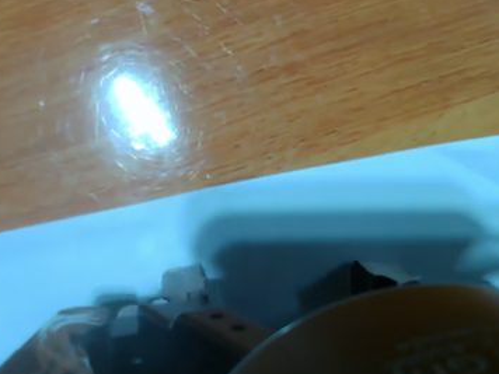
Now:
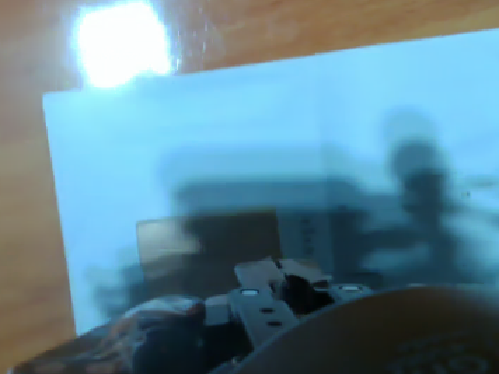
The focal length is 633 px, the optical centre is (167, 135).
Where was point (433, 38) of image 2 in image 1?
[399, 150]
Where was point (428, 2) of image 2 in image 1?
[384, 94]
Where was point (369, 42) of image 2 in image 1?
[297, 163]
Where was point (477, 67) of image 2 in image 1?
[474, 193]
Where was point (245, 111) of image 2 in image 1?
[108, 285]
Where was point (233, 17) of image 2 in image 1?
[80, 136]
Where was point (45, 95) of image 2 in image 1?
out of view
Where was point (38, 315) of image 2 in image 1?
out of view
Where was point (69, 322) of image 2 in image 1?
out of view
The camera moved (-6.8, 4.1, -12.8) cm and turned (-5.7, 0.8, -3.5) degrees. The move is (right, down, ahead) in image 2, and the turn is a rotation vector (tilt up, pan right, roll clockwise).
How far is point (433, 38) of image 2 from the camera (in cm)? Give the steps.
Same point in image 1: (399, 150)
Lens distortion: small
With the camera's turn undone = (399, 150) rotated by (5.7, -0.8, 3.5) degrees = (390, 101)
Shift in y = 101 − 38 = 63 px
Pixels from centre = 101 − 135 = -34 px
Depth = (focal length × move down − pixels from centre × move ahead) / shift = (633 × 4.1 − (-34) × (-12.8)) / 63 = (2595.3 − 435.2) / 63 = 2160.1 / 63 = 34.3 cm
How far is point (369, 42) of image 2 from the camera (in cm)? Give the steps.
Same point in image 1: (297, 163)
Lens distortion: small
With the camera's turn undone = (297, 163) rotated by (5.7, -0.8, 3.5) degrees = (288, 108)
Shift in x = 288 − 369 = -81 px
Pixels from centre = 288 − 167 = 121 px
Depth = (focal length × move right − pixels from centre × move ahead) / shift = (633 × (-6.8) − 121 × (-12.8)) / (-81) = (-4304.4 − (-1548.8)) / (-81) = -2755.6 / (-81) = 34.0 cm
